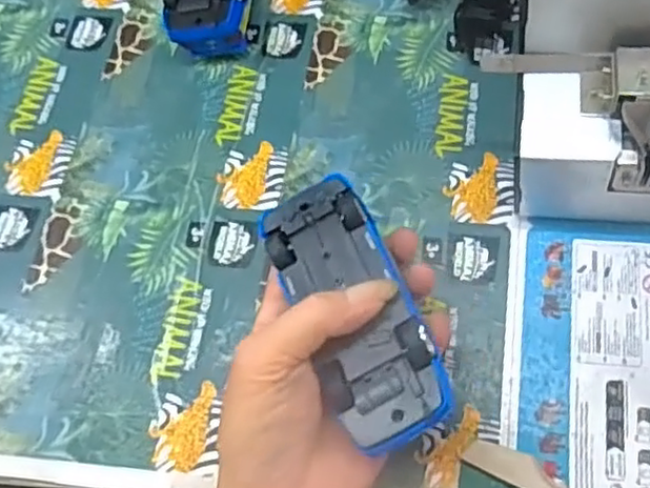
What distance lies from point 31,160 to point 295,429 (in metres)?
0.28

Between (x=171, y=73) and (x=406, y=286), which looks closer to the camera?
(x=406, y=286)

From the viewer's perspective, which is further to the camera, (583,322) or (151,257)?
(151,257)

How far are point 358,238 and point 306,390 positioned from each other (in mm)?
74

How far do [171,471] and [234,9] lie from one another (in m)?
0.27

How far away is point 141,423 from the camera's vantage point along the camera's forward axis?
0.41 meters

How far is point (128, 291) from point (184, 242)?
0.04m

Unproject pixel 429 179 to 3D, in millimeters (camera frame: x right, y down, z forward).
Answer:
(64, -40, 411)

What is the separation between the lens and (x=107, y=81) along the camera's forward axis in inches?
19.40

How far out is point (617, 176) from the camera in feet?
1.05

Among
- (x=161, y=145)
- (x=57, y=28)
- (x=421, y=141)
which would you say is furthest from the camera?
(x=57, y=28)

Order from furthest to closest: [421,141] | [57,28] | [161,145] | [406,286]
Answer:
[57,28]
[161,145]
[421,141]
[406,286]

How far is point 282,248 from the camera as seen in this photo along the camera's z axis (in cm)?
34.9

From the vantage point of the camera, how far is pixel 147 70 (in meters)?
0.49

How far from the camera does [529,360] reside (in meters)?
0.36

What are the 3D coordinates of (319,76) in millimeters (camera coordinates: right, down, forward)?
(-3, -112, 455)

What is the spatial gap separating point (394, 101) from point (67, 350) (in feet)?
0.78

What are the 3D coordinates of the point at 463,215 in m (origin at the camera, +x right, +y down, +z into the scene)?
(0.082, -0.017, 0.398)

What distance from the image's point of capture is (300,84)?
0.46 meters

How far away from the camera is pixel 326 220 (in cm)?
34.9

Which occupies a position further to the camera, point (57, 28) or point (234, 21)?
point (57, 28)

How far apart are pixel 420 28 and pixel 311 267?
0.20m

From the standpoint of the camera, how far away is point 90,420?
0.41 meters
